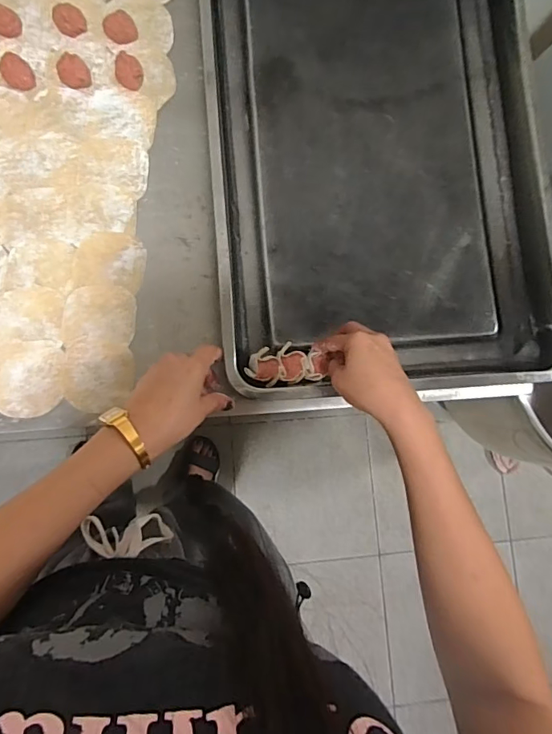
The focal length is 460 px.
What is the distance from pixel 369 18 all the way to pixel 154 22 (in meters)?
0.26

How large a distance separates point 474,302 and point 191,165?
1.229 ft

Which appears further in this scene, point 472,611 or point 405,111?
point 405,111

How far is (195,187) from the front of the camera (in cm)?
51.9

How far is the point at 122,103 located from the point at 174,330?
27.2cm

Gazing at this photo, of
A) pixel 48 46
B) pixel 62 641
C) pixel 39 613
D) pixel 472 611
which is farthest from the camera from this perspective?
pixel 48 46

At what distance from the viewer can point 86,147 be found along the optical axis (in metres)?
0.49

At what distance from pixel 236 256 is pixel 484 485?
118.4 cm

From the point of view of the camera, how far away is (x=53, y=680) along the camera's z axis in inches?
7.09

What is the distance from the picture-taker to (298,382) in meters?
0.50

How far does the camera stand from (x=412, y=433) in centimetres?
38.1

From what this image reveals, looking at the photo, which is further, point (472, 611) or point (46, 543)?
point (472, 611)

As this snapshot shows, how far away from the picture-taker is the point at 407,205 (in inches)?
21.86

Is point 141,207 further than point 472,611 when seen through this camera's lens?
Yes

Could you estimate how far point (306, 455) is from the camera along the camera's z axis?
4.344 feet

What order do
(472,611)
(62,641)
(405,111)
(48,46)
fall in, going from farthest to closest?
1. (405,111)
2. (48,46)
3. (472,611)
4. (62,641)

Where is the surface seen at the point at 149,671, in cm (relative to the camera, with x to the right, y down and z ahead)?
(-5.4, 12.8, 19.7)

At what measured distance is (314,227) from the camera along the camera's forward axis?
53.9cm

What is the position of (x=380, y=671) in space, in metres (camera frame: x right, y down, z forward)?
(0.255, 0.759, 1.217)

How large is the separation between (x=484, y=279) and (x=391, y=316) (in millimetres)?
127

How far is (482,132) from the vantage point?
23.02 inches

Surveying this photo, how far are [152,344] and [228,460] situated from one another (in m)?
0.82

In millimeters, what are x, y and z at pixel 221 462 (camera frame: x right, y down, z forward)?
(-153, 259, 1265)
